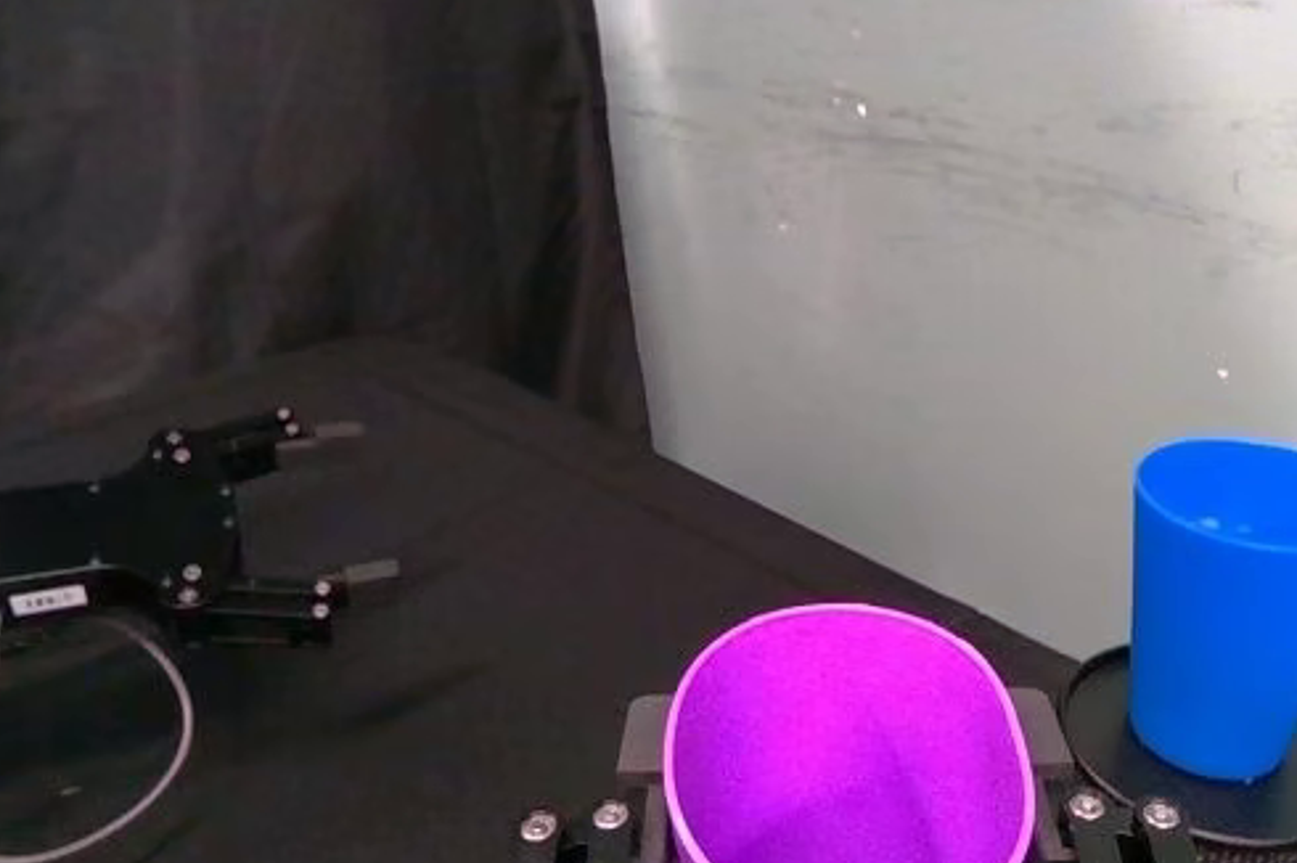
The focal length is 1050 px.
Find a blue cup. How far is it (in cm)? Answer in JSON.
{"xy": [1218, 673], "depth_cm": 27.6}
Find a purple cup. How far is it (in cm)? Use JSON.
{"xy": [848, 771], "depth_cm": 17.0}
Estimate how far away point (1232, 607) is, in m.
0.264
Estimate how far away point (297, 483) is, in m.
0.651
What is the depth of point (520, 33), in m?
0.920
